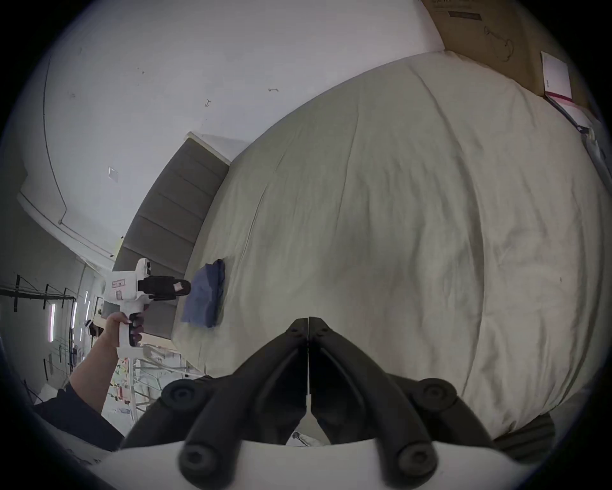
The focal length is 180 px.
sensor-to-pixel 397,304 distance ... 7.6in
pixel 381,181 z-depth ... 11.0in
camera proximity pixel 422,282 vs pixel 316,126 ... Pixel 422,282
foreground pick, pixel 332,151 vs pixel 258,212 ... Pixel 332,151
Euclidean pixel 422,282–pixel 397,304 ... 1.6in
